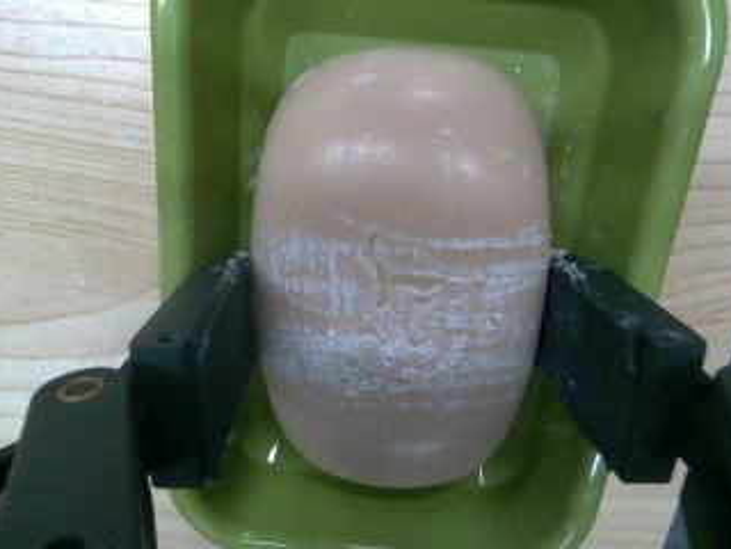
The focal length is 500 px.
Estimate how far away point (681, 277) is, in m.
0.127
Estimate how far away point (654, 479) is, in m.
0.073
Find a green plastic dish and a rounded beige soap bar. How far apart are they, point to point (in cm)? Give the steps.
Green plastic dish: pixel (197, 126), depth ≈ 8.9 cm
Rounded beige soap bar: pixel (400, 250), depth ≈ 7.4 cm
Difference across the image ≈ 4.2 cm
Depth difference = 8.9 − 7.4 = 1.5 cm
Straight-line distance = √(difference across the image² + depth difference²) = √(4.2² + 1.5²) = 4.5 cm
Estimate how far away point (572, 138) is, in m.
0.092
